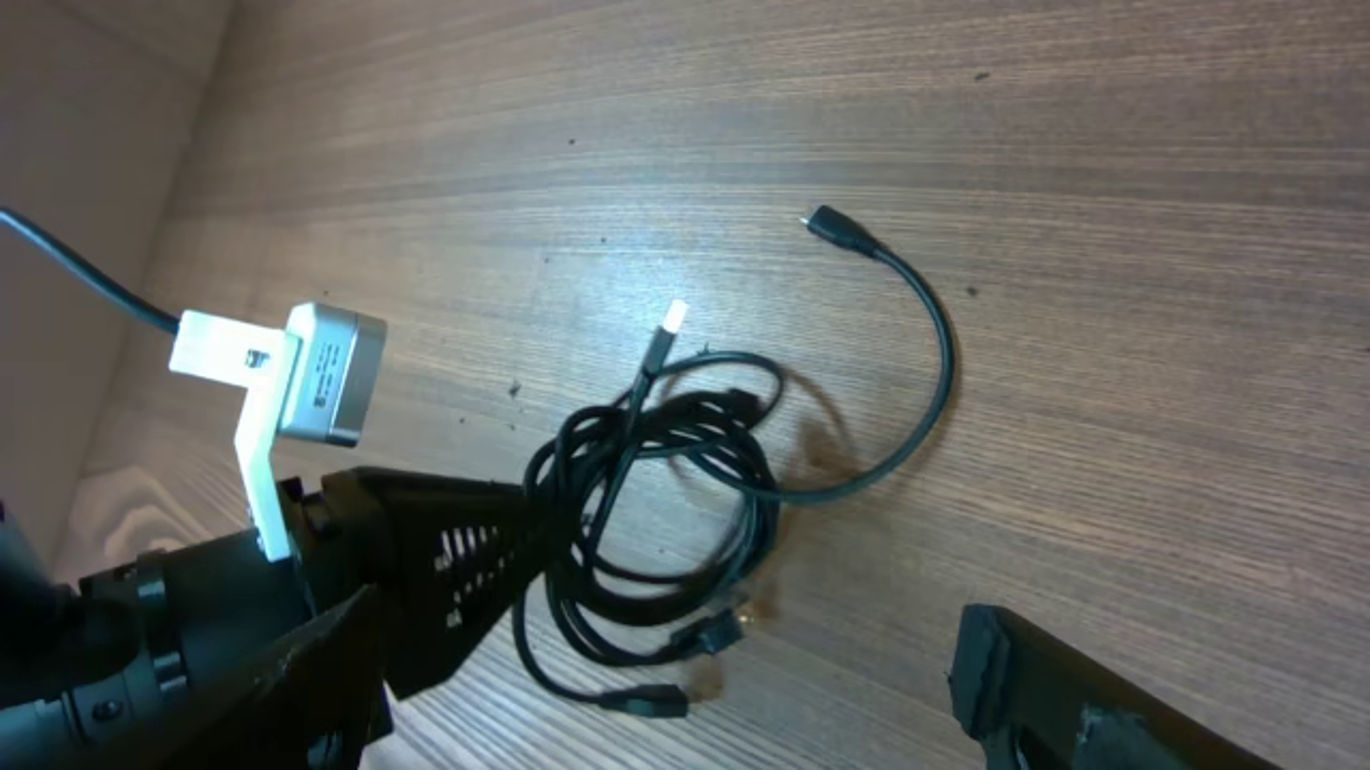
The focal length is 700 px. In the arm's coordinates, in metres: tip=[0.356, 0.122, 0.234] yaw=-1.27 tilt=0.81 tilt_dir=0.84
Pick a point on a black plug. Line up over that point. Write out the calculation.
Black plug: at (829, 223)
Spot straight below the gripper: (946, 581)
Offset right in the image ≈ -0.043 m
Offset up in the image ≈ 0.179 m
Image right, in the arm's axes = (cos(yaw), sin(yaw)) = (cos(-1.27), sin(-1.27)) = (0.296, -0.955)
Image up, in the arm's axes = (-sin(yaw), cos(yaw)) = (0.955, 0.296)
Move = offset right × image right + offset up × image up = -0.043 × (0.296, -0.955) + 0.179 × (0.955, 0.296) = (0.158, 0.094) m
New position = tip + move = (0.356, 0.122) + (0.158, 0.094) = (0.514, 0.216) m
Length of the move = √(0.158² + 0.094²) = 0.184 m
Lined up already (within 0.02 m)? 0.184 ≥ 0.02, so no
